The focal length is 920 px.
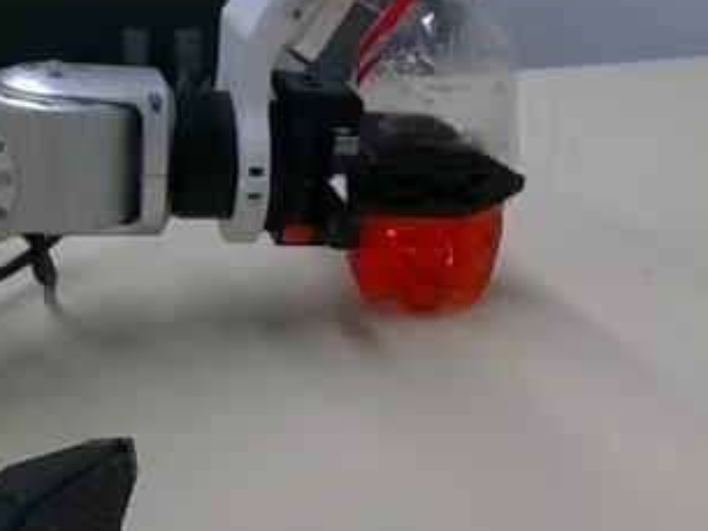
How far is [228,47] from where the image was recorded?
372mm

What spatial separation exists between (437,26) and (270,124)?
0.258 ft

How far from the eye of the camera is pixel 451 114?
38.7 centimetres

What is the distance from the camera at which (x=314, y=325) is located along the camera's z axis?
1.367 feet

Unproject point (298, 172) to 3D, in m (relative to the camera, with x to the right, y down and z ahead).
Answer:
(-0.022, -0.036, 0.374)

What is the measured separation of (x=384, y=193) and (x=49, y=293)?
0.170m

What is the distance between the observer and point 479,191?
40.0cm

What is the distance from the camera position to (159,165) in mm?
360

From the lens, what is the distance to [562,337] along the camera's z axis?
41.3cm

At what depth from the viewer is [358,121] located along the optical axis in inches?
14.90

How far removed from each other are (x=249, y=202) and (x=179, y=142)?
36mm

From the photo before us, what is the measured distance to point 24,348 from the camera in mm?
394

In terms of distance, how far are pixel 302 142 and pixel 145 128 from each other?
0.061 metres

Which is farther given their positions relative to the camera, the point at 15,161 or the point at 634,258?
the point at 634,258

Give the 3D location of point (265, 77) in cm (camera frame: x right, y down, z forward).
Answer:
(-3.4, -7.2, 36.7)

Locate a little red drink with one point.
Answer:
(423, 256)
